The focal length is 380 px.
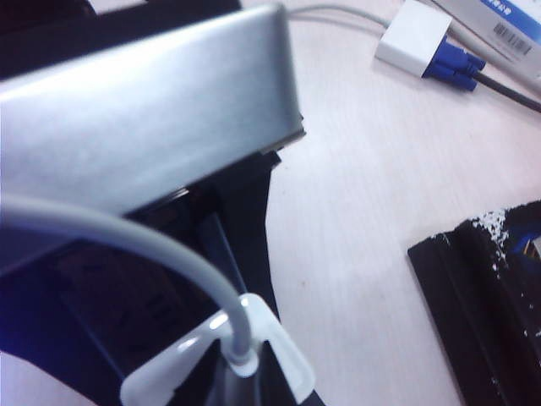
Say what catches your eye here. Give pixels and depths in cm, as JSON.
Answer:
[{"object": "blue plug", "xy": [450, 65], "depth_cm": 25.4}, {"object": "charger", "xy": [169, 371], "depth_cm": 9.5}]

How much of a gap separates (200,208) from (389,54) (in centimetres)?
20.4

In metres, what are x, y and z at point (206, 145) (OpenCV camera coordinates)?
(-0.014, -0.011, 0.077)

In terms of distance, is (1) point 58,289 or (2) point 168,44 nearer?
(2) point 168,44

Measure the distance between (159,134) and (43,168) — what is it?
0.064ft

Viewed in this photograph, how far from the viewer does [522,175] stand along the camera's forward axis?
24.0 cm

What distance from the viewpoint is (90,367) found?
0.11 m

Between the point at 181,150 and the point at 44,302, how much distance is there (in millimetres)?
65

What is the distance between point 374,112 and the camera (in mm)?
252

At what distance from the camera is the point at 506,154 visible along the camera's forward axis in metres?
0.24

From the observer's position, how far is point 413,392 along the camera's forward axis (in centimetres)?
18.9

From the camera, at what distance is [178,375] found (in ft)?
0.31

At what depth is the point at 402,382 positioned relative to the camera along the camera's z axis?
19.1 centimetres

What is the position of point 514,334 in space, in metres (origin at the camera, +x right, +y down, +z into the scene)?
(0.104, 0.058, 0.168)

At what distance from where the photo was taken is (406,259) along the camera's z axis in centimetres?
21.5

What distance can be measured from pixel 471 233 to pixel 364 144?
8.5 cm

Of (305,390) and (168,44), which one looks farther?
(305,390)

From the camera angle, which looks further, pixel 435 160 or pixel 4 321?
pixel 435 160
